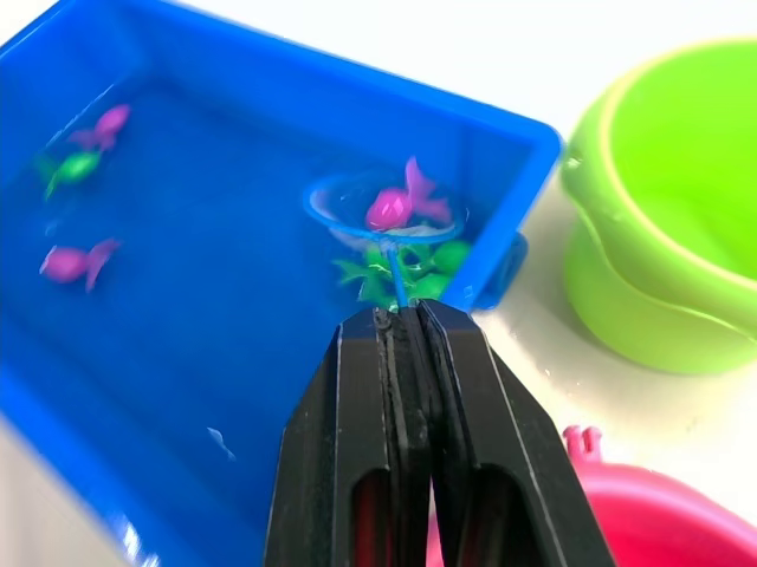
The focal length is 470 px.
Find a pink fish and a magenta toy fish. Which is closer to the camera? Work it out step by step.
Pink fish: at (393, 209), depth ≈ 21.6 cm
Magenta toy fish: at (64, 265), depth ≈ 24.0 cm
Depths: 21.6 < 24.0
Closer: pink fish
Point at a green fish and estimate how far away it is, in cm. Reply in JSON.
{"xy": [77, 165], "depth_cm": 27.5}
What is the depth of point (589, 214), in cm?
14.2
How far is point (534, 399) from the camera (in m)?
0.06
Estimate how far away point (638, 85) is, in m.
0.16
